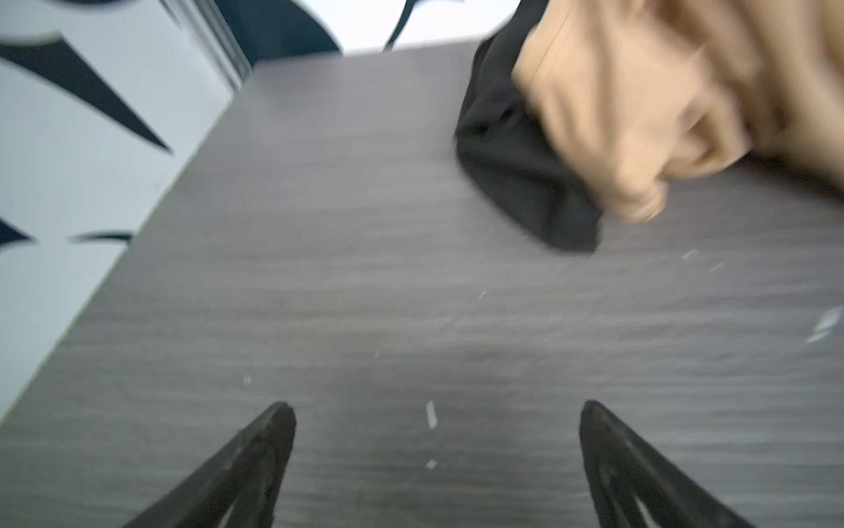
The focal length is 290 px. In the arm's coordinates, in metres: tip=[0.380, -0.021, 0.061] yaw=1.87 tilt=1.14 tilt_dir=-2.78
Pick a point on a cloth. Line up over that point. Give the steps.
Cloth: pixel (508, 158)
Spot straight below the gripper: (443, 446)
Gap right in the image ≈ 0.049 m
Gap up in the image ≈ 0.134 m
Image right, in the arm's axes = (cos(yaw), sin(yaw)) = (cos(1.87), sin(1.87)) = (-0.295, 0.956)
Image up, in the arm's axes = (-sin(yaw), cos(yaw)) = (-0.956, -0.295)
Move = gap right × image right + gap up × image up = 0.049 × (-0.295, 0.956) + 0.134 × (-0.956, -0.295) = (-0.143, 0.007) m
Target = tip + move = (0.380, -0.021) + (-0.143, 0.007) = (0.237, -0.014) m
Length of the move = √((-0.143)² + 0.007²) = 0.143 m
Lined up before moving (within 0.02 m)? 0.143 ≥ 0.02, so no
